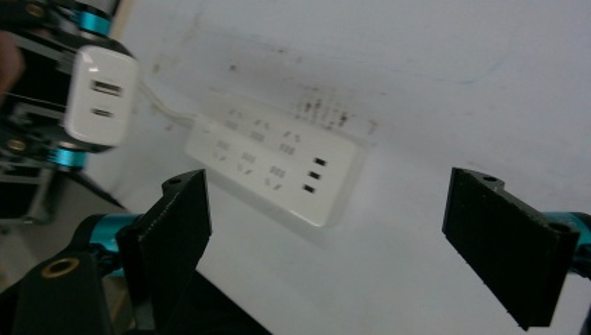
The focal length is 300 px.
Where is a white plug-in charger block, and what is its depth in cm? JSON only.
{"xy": [103, 85], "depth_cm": 16.8}
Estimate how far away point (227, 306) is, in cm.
36.0
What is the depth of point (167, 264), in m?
0.074
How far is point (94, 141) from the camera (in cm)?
17.3
